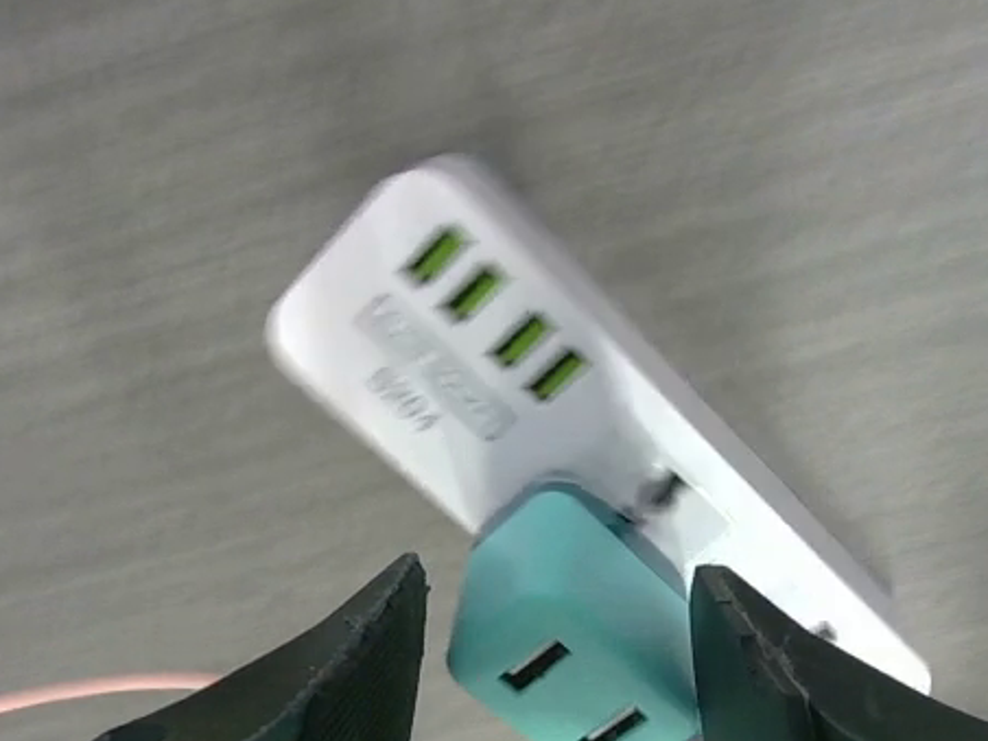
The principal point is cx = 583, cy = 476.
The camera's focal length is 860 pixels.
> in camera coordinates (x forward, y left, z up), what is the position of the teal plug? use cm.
(13.6, 0.2, -2.5)
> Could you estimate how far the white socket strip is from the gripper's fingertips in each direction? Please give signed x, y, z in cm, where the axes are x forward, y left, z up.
(2.0, 3.5, 4.5)
